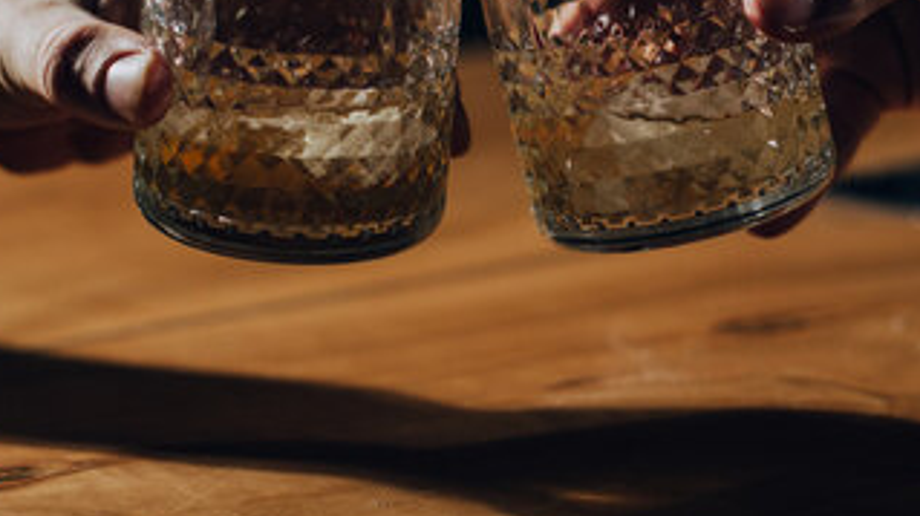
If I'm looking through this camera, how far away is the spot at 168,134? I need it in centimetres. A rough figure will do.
63 centimetres
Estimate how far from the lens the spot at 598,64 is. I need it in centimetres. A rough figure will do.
63 centimetres
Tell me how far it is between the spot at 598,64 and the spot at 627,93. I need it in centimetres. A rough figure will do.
1 centimetre
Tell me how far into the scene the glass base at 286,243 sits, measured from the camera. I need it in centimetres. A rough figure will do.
62 centimetres
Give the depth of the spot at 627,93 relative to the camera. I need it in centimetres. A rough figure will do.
63 centimetres
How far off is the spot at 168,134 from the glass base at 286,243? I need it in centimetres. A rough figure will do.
4 centimetres
